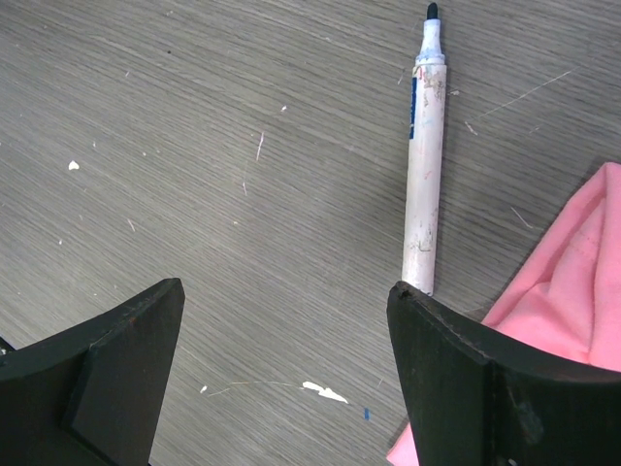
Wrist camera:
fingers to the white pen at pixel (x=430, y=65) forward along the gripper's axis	9.3 centimeters.
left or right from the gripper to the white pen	Right.
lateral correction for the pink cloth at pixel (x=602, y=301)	Right.
